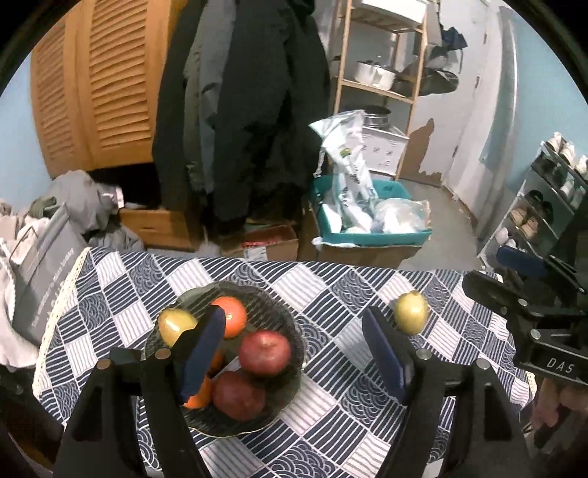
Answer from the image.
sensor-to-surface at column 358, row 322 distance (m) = 0.374
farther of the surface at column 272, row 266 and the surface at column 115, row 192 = surface at column 115, row 192
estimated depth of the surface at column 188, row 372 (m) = 0.069
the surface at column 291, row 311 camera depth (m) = 0.377
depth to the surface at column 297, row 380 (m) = 0.256
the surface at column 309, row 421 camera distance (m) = 0.240
